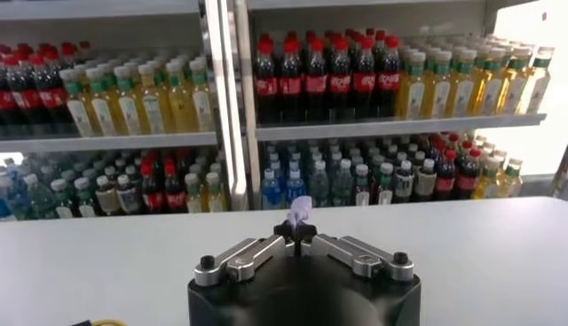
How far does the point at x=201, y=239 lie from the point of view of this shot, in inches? 13.0 in
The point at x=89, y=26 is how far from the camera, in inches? 41.3 in
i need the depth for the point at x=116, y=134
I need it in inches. 34.4 in
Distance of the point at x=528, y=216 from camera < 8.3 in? No
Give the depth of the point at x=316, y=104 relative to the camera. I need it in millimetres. 863 mm
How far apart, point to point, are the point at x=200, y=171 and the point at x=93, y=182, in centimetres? 35.3 cm
